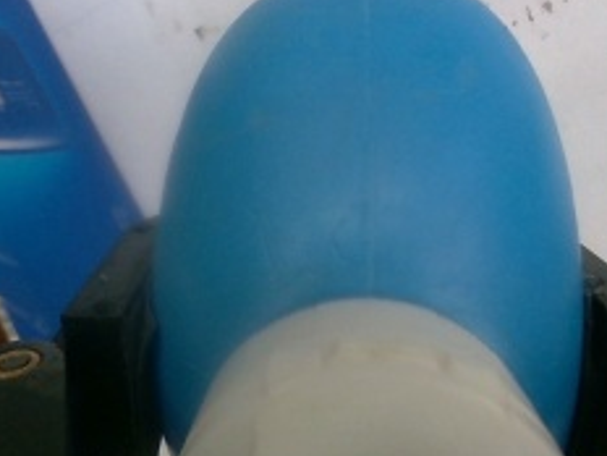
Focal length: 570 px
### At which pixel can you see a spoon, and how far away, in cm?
No spoon in view, so I can't say.

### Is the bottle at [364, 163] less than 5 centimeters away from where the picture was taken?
nope

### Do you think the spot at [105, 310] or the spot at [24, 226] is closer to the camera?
the spot at [105, 310]

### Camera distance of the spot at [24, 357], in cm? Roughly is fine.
approximately 7 centimeters

